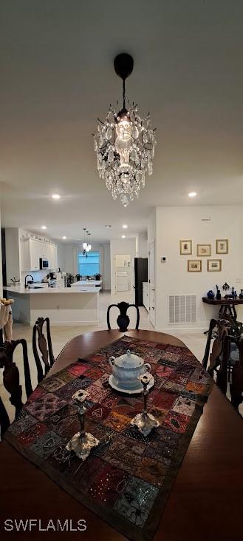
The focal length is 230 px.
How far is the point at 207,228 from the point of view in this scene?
473cm

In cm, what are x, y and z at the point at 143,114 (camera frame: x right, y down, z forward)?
(18, -126, 189)

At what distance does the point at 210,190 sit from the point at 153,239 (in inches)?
64.7

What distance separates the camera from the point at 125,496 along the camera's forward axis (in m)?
0.71

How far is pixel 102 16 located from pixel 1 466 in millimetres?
1942

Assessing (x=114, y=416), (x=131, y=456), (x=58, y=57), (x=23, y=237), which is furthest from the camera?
(x=23, y=237)

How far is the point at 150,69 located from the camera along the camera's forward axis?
142cm

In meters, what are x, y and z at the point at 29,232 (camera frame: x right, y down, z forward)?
(-2.98, -1.21, 7.49)

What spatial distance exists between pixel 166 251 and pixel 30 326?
355cm

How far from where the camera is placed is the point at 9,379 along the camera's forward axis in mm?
1257

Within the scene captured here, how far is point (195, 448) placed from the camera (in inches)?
35.5

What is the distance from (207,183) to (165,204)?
4.01ft

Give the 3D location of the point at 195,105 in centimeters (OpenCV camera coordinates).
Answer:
(56, -124, 176)

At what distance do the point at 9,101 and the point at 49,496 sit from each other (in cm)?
224

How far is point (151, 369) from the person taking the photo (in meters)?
1.57

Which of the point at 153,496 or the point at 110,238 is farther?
the point at 110,238

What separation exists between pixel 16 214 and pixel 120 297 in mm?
5321

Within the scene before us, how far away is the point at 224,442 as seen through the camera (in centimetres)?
93

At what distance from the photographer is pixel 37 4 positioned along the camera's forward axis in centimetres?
105

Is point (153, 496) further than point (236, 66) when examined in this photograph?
No

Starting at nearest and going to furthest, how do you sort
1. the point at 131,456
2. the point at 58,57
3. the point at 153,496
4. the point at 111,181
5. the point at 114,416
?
the point at 153,496 → the point at 131,456 → the point at 114,416 → the point at 58,57 → the point at 111,181

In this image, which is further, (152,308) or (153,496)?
(152,308)

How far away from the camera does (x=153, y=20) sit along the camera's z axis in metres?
1.13
